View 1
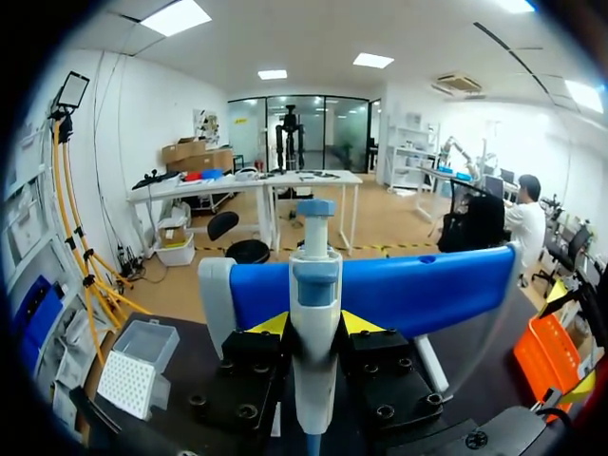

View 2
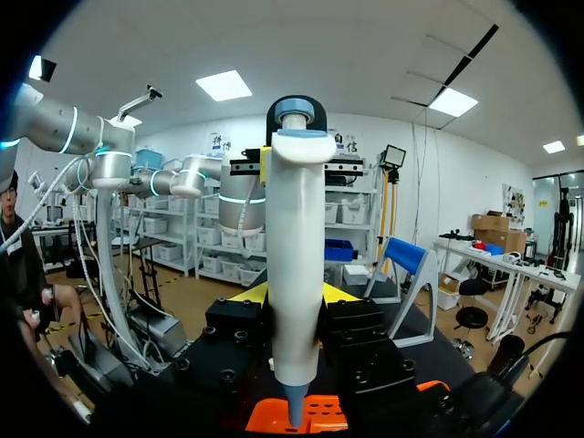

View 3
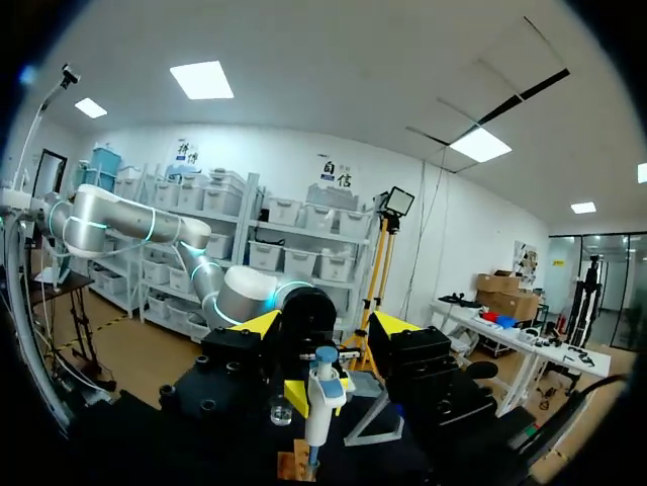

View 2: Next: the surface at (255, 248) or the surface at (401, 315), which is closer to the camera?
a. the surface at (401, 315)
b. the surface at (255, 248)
a
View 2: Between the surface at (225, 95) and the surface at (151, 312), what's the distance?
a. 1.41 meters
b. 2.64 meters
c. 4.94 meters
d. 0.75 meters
b
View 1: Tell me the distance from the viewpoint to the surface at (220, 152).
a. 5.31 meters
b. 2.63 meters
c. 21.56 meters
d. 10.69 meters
b
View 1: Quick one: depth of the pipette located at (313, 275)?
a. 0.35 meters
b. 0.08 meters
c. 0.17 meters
b
